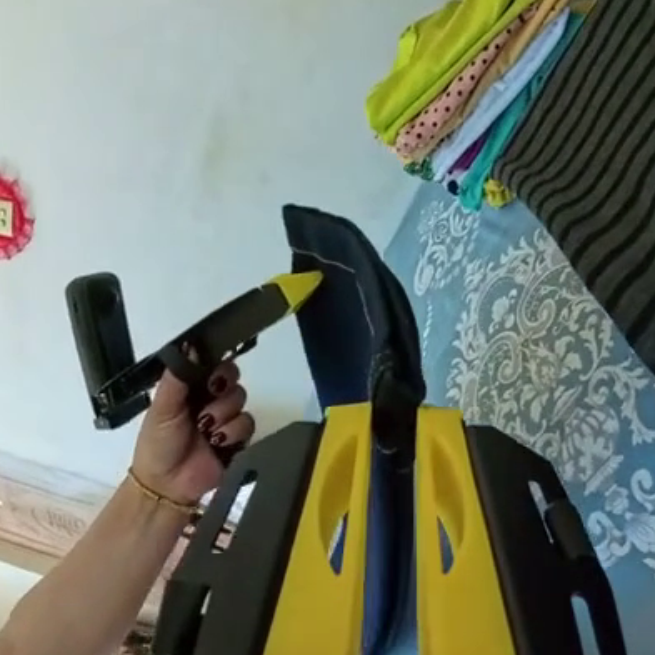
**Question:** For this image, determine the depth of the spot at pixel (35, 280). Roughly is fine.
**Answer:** Looks like 123 centimetres.

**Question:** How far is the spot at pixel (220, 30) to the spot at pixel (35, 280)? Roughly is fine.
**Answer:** It's about 82 centimetres.

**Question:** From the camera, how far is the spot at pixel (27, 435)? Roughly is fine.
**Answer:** Around 154 centimetres.

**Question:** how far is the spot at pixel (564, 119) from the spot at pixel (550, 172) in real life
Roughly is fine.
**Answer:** About 7 centimetres apart.

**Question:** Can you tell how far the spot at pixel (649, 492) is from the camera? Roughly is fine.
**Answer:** It's roughly 26 centimetres from the lens.

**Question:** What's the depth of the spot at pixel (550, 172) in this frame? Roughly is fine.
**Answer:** I'd say 37 centimetres.

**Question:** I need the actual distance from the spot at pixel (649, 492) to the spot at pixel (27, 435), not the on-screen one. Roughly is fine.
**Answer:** Looks like 187 centimetres.

